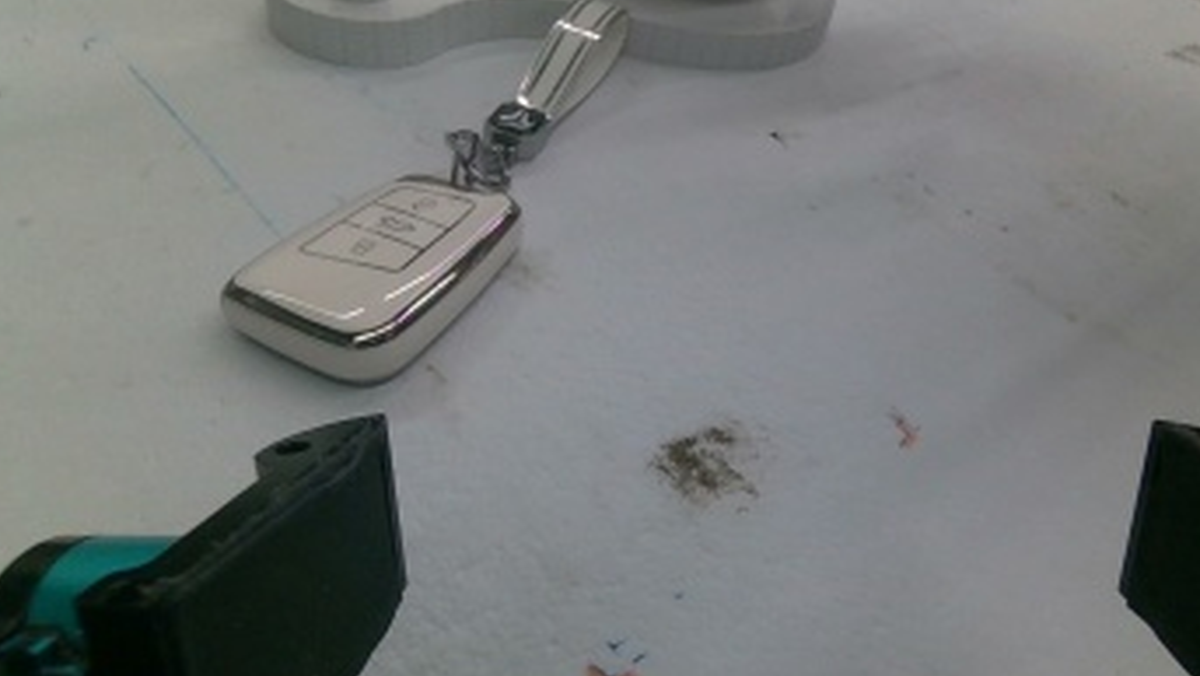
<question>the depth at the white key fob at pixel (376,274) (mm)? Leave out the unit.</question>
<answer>168</answer>
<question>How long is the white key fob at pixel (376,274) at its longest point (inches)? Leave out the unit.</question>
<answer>2.7</answer>
